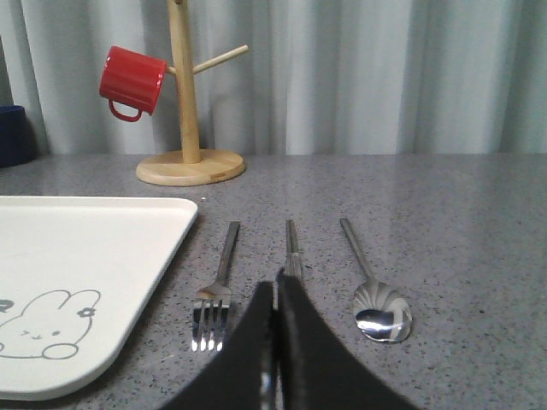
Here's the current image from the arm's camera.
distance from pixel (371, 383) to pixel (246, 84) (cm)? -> 60.9 cm
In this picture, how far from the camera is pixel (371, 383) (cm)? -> 6.7 cm
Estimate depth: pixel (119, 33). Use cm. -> 62.4 cm
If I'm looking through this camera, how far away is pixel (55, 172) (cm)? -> 58.8 cm
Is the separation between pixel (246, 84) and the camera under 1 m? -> yes
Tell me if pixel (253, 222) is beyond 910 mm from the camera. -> no
